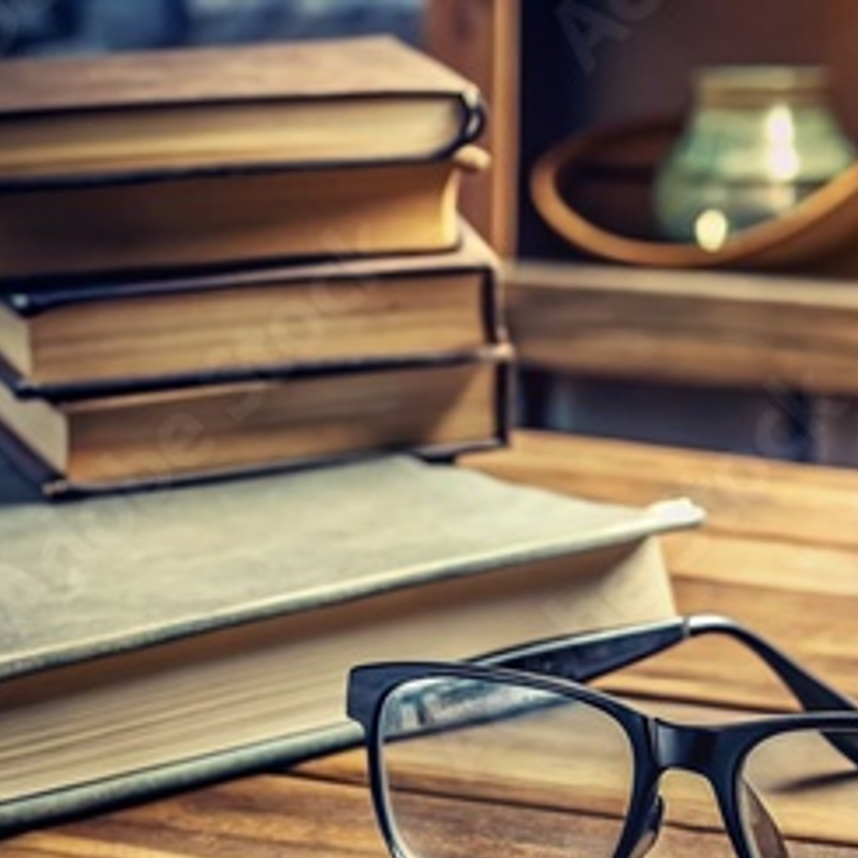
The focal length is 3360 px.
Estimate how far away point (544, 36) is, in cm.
180.6
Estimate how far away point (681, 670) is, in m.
1.00
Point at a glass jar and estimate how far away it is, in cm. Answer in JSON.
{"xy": [747, 152], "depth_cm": 165.7}
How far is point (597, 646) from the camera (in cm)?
95.9
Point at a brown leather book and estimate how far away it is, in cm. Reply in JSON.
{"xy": [173, 113], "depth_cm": 102.0}
